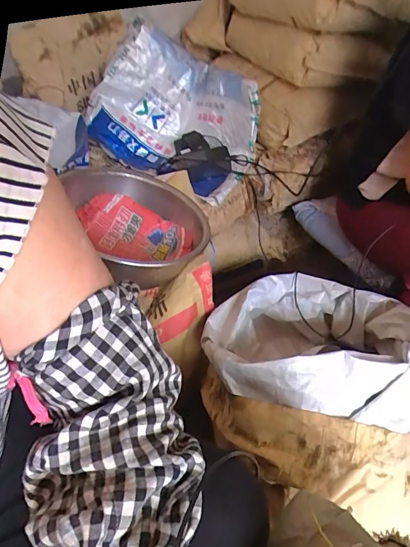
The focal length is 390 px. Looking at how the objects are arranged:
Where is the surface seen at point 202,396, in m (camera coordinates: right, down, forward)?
(-0.004, 0.225, 0.714)

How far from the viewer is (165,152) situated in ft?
3.439

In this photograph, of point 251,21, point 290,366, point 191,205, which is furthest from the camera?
point 251,21

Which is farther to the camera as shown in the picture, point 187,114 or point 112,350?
point 187,114

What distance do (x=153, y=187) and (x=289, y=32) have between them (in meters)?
0.403

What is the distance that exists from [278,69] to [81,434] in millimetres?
896

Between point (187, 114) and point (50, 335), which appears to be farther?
point (187, 114)

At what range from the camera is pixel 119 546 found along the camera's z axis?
9.84 inches

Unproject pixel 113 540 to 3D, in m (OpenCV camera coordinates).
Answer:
(-0.057, 0.167, 0.246)

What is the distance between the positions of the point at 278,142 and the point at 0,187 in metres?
0.846

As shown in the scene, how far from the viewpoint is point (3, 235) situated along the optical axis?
22.2 cm

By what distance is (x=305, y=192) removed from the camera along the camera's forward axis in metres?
1.033

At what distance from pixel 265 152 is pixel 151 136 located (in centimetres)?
30.6

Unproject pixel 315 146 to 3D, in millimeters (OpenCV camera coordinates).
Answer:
(283, -325, 1005)

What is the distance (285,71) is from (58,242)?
32.47 inches

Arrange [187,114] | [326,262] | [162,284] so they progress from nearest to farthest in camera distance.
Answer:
[162,284], [187,114], [326,262]

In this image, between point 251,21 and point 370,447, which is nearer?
point 370,447

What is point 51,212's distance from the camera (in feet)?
0.796

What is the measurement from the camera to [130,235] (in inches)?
33.07

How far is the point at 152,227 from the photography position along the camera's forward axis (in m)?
0.848

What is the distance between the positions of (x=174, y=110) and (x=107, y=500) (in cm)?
97.3

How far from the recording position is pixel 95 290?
278mm

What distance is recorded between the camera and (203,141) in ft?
3.293
